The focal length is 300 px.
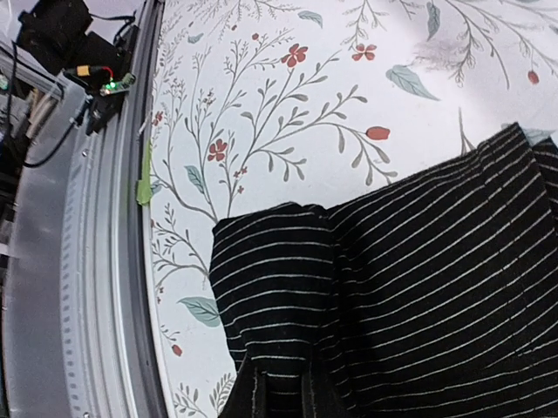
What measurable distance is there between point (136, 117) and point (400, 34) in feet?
0.849

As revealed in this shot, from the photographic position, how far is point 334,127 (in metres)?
0.140

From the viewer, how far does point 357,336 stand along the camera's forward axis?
9.4 centimetres

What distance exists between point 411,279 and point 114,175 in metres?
0.251

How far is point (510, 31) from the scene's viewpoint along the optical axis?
10.3 cm

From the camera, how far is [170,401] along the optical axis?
0.465 feet

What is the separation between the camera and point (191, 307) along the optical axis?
0.152m

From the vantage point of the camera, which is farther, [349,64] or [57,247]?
[57,247]

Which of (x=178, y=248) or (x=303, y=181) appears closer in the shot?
(x=303, y=181)

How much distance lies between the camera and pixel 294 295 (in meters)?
0.079

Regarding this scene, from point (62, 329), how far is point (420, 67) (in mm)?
363

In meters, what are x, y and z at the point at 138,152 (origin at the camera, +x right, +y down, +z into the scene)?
(-0.136, -0.052, 0.260)

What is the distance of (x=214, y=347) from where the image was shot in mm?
138

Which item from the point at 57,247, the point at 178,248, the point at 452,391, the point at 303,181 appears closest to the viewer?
the point at 452,391

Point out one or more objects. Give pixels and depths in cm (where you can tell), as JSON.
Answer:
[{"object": "lit green lamp", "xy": [109, 86], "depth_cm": 28.8}, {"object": "cloth", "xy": [392, 287], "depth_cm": 9.5}, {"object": "green tape strip", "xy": [144, 174]}]

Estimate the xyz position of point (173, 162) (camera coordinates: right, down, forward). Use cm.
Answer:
(-7.5, -3.1, 19.8)

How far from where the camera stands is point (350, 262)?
0.348 feet

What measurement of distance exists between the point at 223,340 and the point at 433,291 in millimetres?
101
